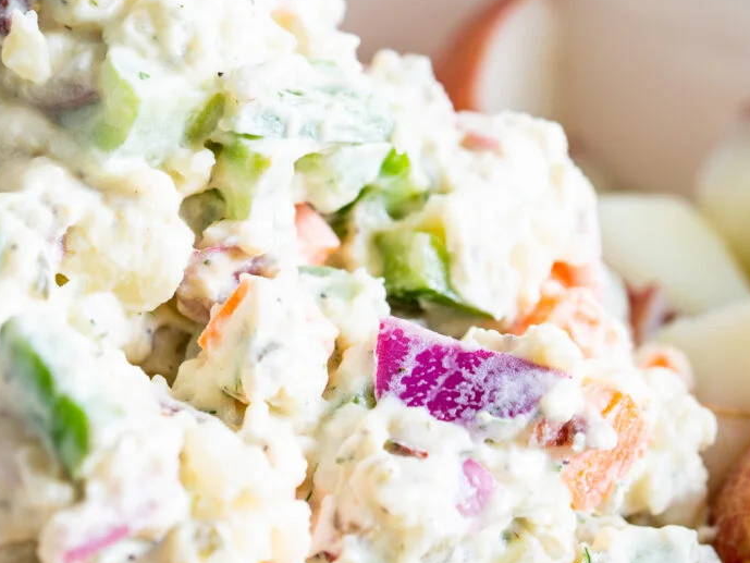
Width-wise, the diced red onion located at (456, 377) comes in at 0.007 m.
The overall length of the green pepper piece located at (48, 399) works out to 0.012 m.
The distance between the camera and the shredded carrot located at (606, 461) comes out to 0.199 m.
